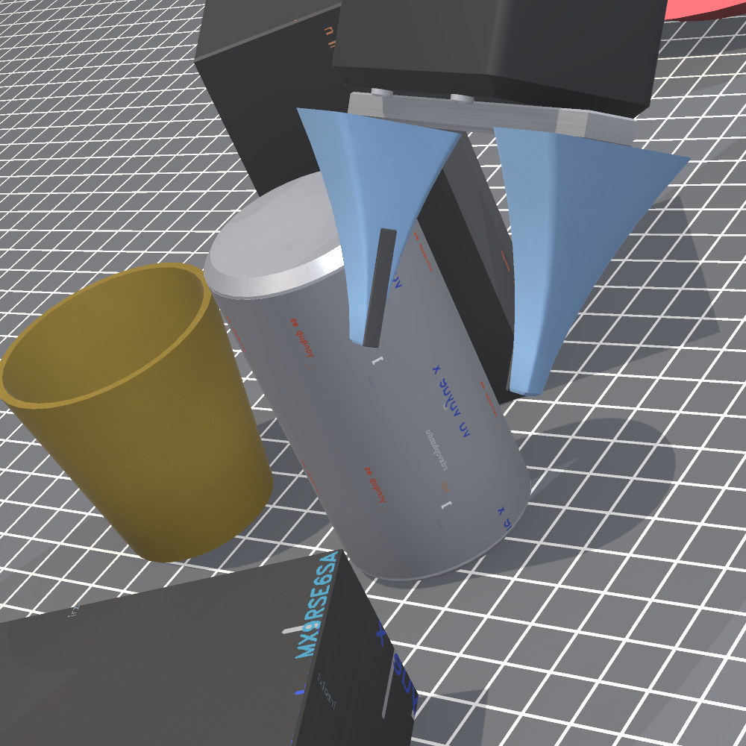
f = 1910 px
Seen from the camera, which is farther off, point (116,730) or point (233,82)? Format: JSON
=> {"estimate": "point (233,82)"}
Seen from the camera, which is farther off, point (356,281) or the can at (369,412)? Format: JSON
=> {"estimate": "can at (369,412)"}
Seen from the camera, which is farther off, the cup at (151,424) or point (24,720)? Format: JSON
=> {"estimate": "cup at (151,424)"}
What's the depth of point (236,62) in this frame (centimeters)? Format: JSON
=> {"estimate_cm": 60.8}
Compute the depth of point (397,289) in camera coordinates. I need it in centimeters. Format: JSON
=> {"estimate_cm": 56.2}
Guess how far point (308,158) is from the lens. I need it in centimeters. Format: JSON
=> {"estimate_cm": 62.6}
